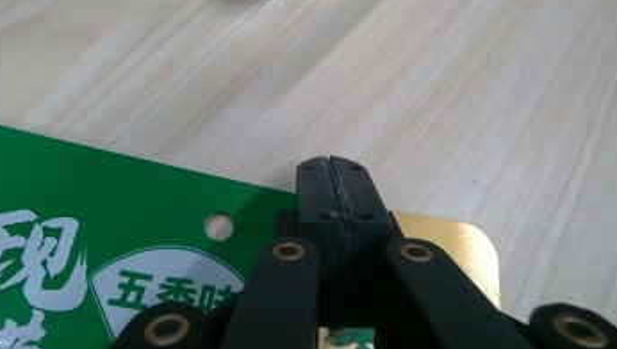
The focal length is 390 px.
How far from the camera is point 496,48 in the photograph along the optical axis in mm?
150

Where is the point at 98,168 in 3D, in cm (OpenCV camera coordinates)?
(-6.1, -0.2, 10.9)

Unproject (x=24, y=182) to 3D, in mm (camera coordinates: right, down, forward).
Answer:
(-80, 2, 105)

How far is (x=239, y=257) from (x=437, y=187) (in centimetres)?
6.6

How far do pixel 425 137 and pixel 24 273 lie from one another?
12.4cm

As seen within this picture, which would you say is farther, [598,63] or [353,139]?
[598,63]

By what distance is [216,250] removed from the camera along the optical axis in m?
0.11

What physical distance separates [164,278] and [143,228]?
1.5cm

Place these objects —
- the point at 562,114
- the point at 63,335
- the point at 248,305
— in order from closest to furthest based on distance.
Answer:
the point at 248,305, the point at 63,335, the point at 562,114

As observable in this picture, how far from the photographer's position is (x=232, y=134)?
0.12 metres

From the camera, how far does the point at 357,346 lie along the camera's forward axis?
88mm

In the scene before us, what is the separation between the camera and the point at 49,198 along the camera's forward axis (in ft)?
0.34

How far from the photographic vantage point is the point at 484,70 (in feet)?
0.48

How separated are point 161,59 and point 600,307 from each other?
158 millimetres

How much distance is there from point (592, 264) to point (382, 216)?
0.296 feet

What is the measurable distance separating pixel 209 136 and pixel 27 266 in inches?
2.34

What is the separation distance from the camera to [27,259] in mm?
99

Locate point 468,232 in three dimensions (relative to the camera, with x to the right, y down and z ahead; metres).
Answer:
(0.049, 0.018, 0.121)

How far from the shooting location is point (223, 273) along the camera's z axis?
4.18 inches

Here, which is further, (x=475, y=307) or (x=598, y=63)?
(x=598, y=63)

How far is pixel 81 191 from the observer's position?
10.7 cm

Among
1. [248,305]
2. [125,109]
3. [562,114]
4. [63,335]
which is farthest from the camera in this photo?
[562,114]

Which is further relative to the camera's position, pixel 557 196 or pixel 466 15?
pixel 466 15
